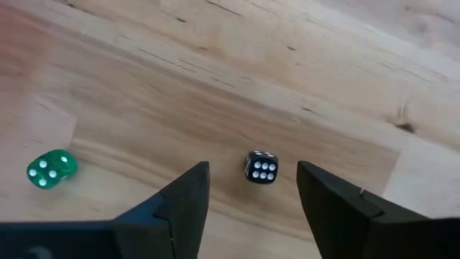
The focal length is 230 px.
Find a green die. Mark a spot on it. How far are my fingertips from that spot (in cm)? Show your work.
Where the fingertips would meet: at (257, 168), depth ~ 10.9 cm
Green die: at (50, 170), depth ~ 10.4 cm
Forward = object depth - fingertip depth = 10.4 - 10.9 = -0.5 cm
Right of the fingertips ~ -9.4 cm
Down from the fingertips ~ 0.0 cm
Distance = sqrt(forward**2 + right**2 + down**2) = sqrt((-0.5)**2 + (-9.4)**2 + 0.0**2) = 9.4 cm
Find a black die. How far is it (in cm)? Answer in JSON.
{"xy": [261, 167], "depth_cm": 11.2}
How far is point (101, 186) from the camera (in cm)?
11.5
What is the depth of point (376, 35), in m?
0.119
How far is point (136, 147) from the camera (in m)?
0.115
